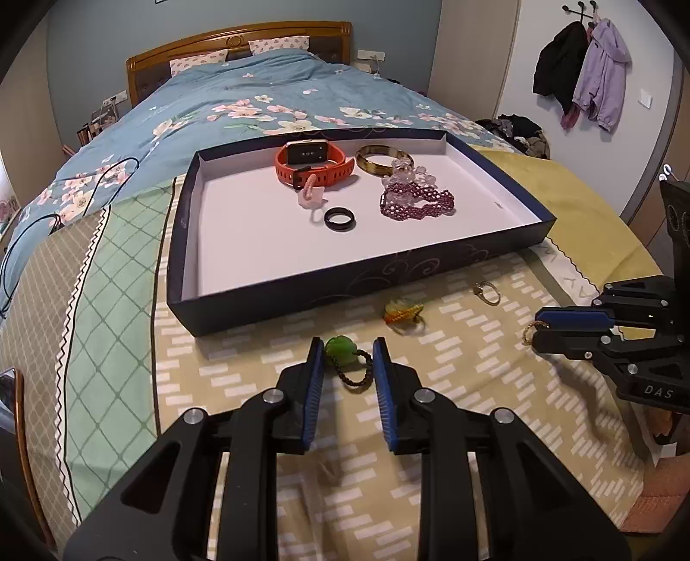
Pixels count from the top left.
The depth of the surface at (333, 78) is 109.8 centimetres.
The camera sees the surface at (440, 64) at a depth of 175.3 centimetres.
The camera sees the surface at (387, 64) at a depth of 179.9 centimetres.
